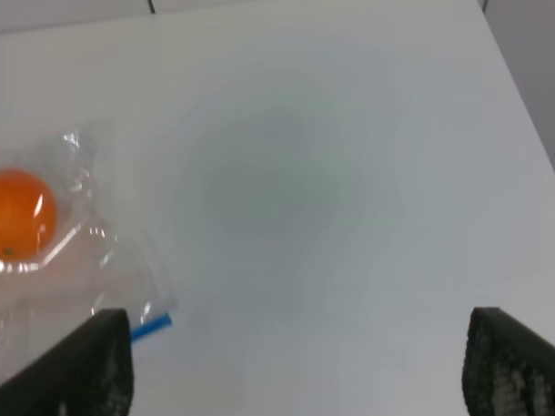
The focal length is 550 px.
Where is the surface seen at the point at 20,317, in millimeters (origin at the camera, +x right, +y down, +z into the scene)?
(-206, 87, 443)

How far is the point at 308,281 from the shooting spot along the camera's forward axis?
43.5cm

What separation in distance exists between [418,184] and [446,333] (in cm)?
13.1

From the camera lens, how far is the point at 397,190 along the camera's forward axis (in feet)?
1.549

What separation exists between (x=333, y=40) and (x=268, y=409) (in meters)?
0.368

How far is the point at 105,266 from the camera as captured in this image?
457 mm

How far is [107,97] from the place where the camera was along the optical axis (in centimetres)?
55.2

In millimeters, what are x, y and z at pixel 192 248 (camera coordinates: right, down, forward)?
(-71, 34, 458)

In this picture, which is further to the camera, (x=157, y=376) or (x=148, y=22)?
(x=148, y=22)

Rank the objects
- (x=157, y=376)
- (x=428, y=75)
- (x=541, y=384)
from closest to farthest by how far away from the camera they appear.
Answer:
(x=541, y=384)
(x=157, y=376)
(x=428, y=75)

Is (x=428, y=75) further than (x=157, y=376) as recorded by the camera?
Yes

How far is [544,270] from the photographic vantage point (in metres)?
0.426

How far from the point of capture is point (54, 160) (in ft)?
1.694

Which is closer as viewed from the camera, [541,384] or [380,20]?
[541,384]

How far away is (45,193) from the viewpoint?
46.7cm

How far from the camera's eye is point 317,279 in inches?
17.15

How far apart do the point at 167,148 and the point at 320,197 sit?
0.153 meters

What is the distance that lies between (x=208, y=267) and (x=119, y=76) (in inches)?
9.54

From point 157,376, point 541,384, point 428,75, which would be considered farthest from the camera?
point 428,75

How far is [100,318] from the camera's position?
0.110m

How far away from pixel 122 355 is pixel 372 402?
30.5cm

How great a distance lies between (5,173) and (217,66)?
22.8 cm

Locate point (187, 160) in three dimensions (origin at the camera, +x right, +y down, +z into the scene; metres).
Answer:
(-0.083, -0.044, 0.505)
